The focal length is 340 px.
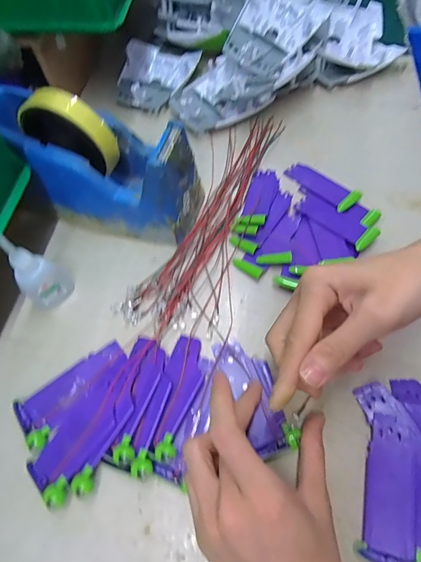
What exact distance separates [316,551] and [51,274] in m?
0.26

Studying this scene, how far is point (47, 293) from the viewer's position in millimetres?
288

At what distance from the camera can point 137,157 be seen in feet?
1.06

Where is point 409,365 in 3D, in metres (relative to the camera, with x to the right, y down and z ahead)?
(0.160, 0.068, 0.270)

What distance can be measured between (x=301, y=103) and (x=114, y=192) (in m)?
0.27

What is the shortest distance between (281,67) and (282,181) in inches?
5.86

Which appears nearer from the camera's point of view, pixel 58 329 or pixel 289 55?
pixel 58 329

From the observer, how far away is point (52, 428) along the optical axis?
0.822 ft

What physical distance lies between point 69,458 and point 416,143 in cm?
45.3

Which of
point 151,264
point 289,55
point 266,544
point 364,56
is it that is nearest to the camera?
point 266,544

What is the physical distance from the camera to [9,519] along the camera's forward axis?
22.6cm

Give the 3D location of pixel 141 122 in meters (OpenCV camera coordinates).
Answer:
(-0.086, -0.197, 0.418)

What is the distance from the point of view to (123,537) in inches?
8.81

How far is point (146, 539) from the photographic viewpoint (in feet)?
0.73

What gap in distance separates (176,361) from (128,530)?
116mm

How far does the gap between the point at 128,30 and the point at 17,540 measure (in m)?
0.55

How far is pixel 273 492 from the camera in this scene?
180mm

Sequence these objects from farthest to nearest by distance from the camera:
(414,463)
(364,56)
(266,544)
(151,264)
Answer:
(364,56) → (151,264) → (414,463) → (266,544)

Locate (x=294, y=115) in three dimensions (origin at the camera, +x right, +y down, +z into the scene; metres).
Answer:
(0.102, -0.201, 0.407)

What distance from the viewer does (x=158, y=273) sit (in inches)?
12.23

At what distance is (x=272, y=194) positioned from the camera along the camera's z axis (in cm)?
34.2

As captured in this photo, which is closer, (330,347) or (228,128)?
(330,347)

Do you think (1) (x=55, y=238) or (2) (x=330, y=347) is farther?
(1) (x=55, y=238)
